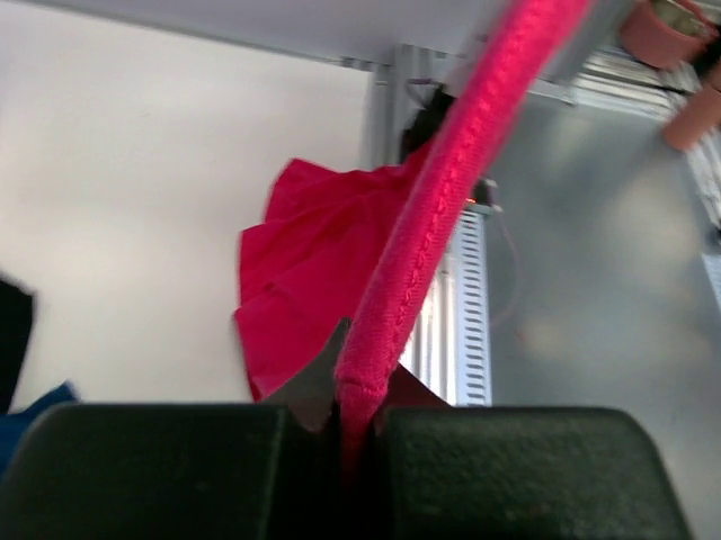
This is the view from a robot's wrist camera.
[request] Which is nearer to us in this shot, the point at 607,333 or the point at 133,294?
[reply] the point at 133,294
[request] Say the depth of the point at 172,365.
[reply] around 17 inches
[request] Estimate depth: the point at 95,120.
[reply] around 22 inches
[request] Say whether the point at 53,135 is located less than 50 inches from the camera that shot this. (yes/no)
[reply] yes
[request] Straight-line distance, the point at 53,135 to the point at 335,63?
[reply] around 17 inches
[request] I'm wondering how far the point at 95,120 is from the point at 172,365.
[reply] around 14 inches
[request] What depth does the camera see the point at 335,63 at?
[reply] around 28 inches
